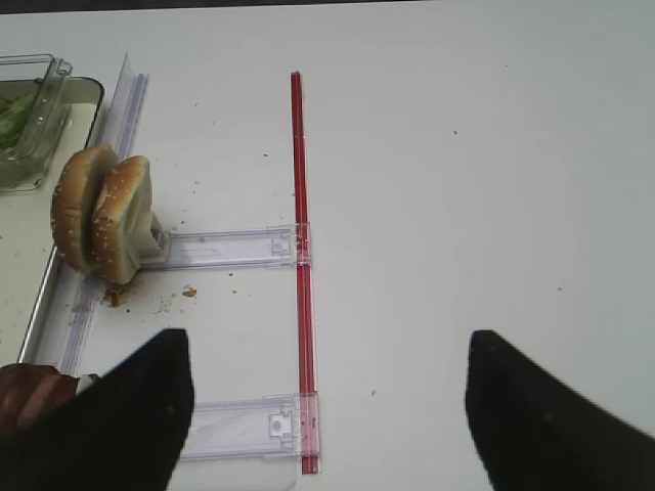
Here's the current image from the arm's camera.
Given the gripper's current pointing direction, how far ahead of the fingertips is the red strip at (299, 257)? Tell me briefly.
The red strip at (299, 257): 26.6 cm.

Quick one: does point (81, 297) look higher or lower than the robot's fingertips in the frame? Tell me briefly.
Point (81, 297) is higher in the frame.

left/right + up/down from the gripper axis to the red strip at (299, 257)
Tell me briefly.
Go 2.3 cm to the left and 9.4 cm down.

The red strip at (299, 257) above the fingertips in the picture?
Yes.

